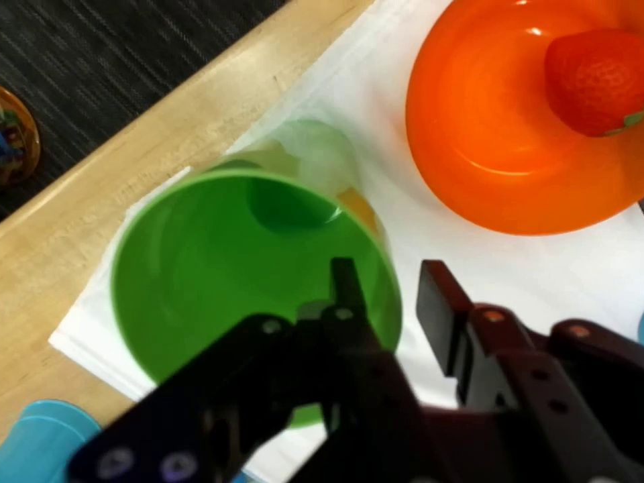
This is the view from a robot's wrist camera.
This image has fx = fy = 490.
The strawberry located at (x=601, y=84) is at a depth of 20.8 centimeters.
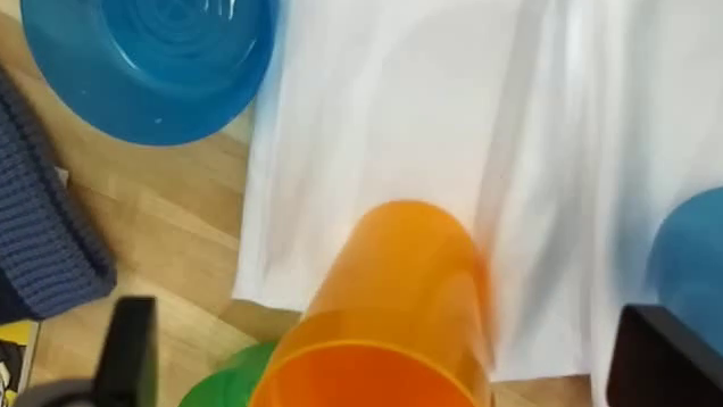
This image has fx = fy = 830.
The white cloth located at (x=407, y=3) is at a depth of 37.6 centimeters.
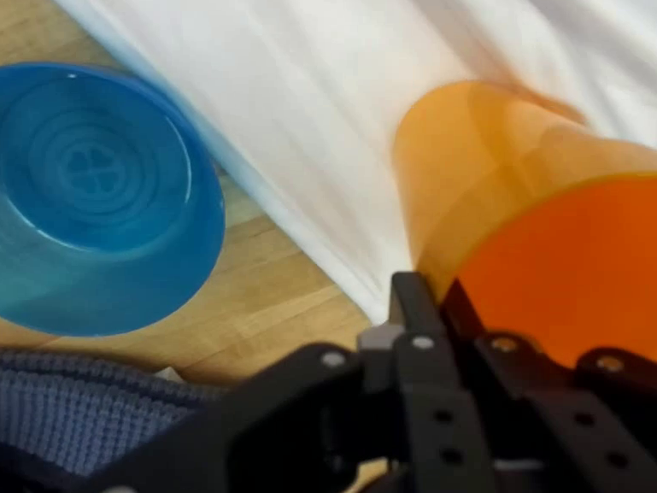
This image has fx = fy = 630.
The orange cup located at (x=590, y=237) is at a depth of 21.6 centimeters.
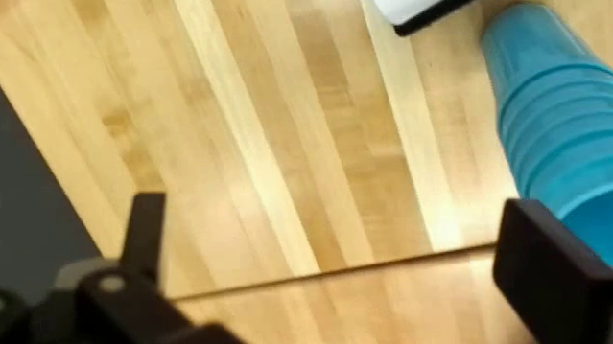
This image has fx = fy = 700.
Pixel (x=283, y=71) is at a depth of 55.3 centimeters.
